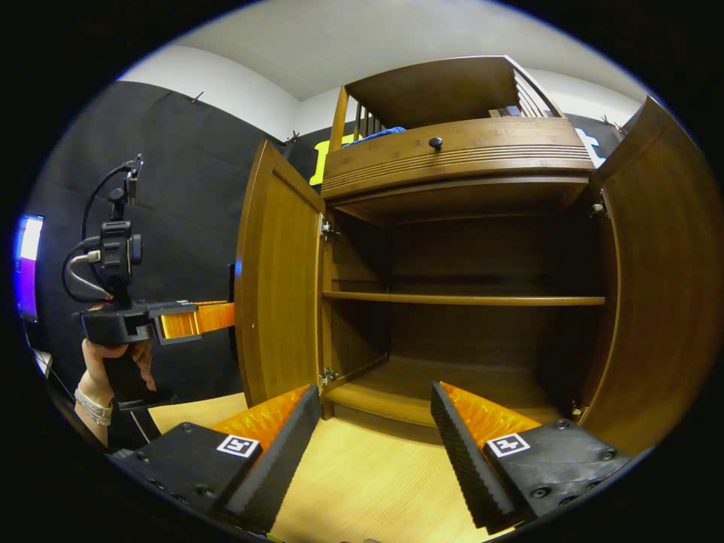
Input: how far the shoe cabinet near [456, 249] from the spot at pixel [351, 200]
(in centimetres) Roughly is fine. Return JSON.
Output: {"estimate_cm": 37}
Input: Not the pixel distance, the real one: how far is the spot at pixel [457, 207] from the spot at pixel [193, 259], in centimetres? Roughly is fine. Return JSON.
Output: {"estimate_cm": 95}
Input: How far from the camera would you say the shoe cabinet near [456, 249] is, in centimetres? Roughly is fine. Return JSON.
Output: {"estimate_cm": 69}
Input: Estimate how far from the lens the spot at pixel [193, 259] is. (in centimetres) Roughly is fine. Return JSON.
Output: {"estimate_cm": 80}
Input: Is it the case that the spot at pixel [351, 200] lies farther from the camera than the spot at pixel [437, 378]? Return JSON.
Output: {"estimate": false}
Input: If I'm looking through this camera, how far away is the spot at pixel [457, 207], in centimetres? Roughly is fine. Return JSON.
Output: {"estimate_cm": 51}
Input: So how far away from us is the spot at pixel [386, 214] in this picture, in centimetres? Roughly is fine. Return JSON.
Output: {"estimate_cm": 60}
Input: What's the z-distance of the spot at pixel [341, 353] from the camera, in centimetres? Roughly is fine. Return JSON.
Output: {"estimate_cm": 57}
